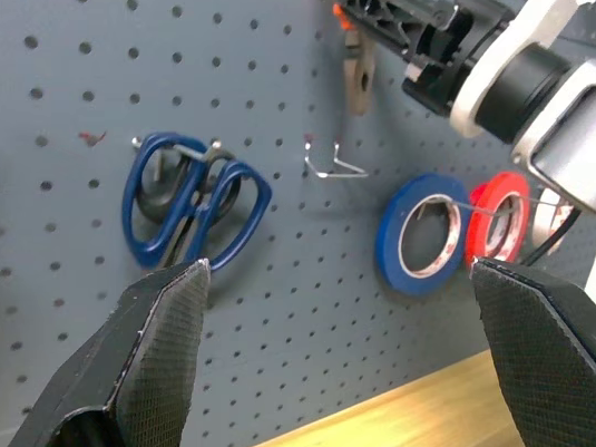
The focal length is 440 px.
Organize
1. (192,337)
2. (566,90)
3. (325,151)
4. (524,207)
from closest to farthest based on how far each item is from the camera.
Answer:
(192,337) < (566,90) < (325,151) < (524,207)

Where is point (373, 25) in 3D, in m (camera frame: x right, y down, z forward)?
(0.044, -0.116, 0.257)

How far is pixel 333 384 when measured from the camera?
1.491 feet

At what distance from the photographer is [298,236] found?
0.36 m

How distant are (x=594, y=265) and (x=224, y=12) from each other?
28.66 inches

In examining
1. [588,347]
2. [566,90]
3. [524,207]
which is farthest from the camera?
[524,207]

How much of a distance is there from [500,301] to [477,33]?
17.6 centimetres

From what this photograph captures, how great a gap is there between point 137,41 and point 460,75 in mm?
181

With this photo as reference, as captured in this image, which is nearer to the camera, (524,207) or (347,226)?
(347,226)

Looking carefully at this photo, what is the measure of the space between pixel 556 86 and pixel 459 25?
0.06 meters

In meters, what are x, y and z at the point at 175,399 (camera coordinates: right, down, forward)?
(-0.023, 0.033, 0.080)

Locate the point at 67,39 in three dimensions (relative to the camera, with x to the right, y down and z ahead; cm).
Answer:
(-12.5, -9.9, 23.8)

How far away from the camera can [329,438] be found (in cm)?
40.9

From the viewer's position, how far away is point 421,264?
44.5 cm

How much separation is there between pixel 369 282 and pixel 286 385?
0.13 metres

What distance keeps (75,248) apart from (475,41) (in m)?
0.26

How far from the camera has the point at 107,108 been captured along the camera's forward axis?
10.15 inches

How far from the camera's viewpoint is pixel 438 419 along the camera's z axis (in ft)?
1.46

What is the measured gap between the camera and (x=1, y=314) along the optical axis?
0.27 meters

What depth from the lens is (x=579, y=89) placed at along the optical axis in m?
0.19

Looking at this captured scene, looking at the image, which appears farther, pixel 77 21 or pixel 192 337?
pixel 77 21

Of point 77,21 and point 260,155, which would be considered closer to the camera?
point 77,21

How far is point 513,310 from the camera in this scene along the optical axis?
0.284 feet
